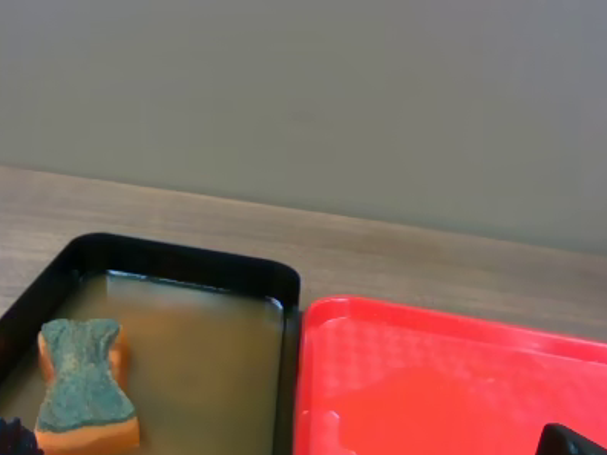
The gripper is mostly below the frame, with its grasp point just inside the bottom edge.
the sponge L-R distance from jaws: left 4 inches
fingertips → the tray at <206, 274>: 13 inches
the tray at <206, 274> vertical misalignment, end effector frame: down 4 inches
